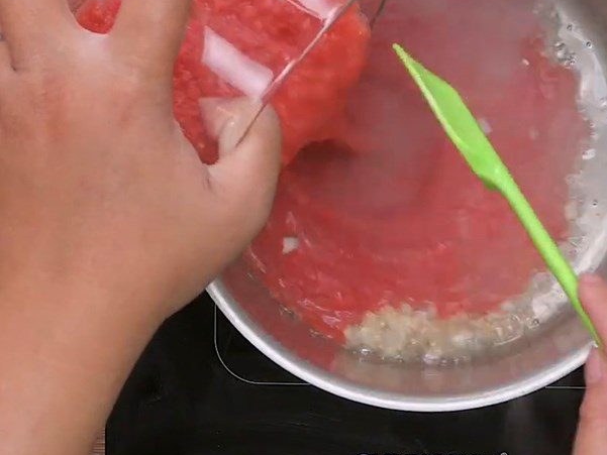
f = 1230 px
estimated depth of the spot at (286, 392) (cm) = 56.3
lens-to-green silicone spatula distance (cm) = 48.9
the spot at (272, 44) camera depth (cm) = 44.8
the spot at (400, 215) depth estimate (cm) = 57.1
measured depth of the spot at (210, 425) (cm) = 56.3
